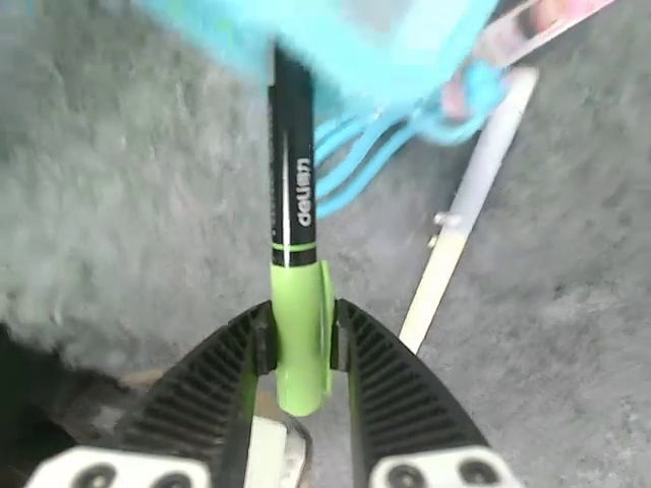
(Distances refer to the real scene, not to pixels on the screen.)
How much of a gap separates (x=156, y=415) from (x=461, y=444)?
0.185ft

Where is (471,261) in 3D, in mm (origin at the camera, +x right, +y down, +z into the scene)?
(66, 8, 222)

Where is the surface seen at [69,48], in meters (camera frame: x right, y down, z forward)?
(-0.105, -0.078, 0.182)

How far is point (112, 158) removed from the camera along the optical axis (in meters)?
0.201

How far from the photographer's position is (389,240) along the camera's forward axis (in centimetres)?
21.7

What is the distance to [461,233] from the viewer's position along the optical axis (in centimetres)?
21.0

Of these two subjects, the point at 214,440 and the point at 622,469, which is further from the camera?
the point at 622,469

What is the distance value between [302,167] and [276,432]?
183 millimetres

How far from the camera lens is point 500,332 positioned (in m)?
0.240

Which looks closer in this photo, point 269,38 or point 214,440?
point 214,440

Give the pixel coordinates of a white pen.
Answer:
(478, 194)

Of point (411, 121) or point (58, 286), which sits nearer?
point (411, 121)

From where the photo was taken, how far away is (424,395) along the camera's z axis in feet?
0.311

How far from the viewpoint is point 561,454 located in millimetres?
278

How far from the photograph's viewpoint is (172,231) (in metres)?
0.215

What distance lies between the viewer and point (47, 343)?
0.797ft

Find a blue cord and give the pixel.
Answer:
(356, 153)

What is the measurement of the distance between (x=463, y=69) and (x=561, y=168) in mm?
67

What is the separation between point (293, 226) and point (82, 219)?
5.68 inches
